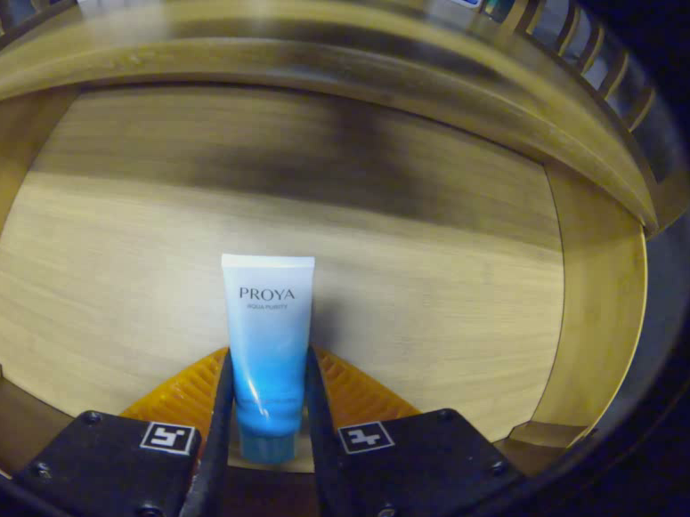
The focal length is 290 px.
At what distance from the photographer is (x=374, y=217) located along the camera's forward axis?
0.17m

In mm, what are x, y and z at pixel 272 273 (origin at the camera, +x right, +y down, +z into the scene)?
(-27, 7, 107)

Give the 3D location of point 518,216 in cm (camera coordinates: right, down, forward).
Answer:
(15.6, -3.6, 21.3)

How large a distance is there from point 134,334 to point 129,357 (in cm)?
1.7

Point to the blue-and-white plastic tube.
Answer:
[267,333]

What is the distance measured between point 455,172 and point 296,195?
0.13 metres

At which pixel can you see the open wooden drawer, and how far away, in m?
[115,270], 0.126 m

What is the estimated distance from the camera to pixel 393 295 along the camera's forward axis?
0.17 meters

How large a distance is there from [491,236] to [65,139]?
1.152ft

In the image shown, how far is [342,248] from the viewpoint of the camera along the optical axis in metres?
0.17

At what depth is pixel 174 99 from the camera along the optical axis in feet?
0.51

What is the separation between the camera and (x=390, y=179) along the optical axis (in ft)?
0.61

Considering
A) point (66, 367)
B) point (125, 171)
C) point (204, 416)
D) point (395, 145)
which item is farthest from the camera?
point (395, 145)

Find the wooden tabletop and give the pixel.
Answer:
(266, 8)

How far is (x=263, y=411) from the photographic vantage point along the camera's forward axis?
0.357 feet

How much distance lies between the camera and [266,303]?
4.31 inches

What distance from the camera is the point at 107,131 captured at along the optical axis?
0.14 m

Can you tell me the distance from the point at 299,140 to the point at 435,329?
0.17 m

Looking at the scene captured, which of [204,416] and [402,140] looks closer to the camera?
[204,416]

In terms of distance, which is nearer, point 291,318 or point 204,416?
point 204,416
